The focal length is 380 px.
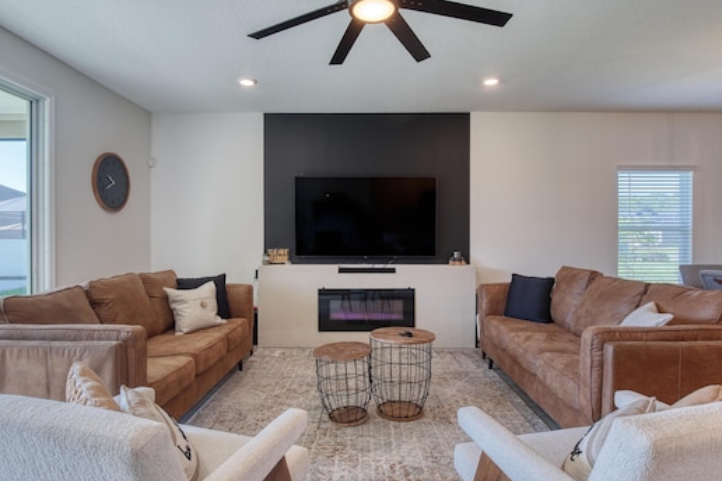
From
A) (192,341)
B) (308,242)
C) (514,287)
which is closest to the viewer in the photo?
(192,341)

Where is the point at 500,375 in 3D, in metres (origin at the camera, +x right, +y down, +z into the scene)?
(1.22, 1.19, 3.35)

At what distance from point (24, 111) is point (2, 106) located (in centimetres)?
16

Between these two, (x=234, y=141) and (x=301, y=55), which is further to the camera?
(x=234, y=141)

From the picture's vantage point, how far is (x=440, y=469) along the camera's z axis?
199cm

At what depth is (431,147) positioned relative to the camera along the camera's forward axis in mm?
4447

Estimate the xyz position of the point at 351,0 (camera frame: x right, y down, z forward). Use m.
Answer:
(-0.04, -1.12, 1.81)

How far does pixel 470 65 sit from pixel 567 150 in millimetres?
1968

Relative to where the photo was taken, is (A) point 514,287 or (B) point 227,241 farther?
(B) point 227,241

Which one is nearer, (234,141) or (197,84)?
(197,84)

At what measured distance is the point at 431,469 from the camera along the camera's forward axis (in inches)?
78.3

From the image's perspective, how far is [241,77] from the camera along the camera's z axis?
135 inches

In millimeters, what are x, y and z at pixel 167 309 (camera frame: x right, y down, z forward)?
(-1582, 569, 3141)

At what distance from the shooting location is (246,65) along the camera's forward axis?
318 cm

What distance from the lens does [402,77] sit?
3.44m

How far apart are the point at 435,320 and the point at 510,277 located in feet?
3.43

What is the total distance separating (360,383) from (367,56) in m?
2.60

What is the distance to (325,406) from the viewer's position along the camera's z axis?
106 inches

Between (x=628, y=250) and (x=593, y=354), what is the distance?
10.8 ft

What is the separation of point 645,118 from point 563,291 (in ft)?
8.45

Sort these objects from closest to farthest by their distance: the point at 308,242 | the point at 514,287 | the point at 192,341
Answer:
the point at 192,341 < the point at 514,287 < the point at 308,242

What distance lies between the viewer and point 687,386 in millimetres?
1818

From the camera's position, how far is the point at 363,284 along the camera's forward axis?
4184 mm
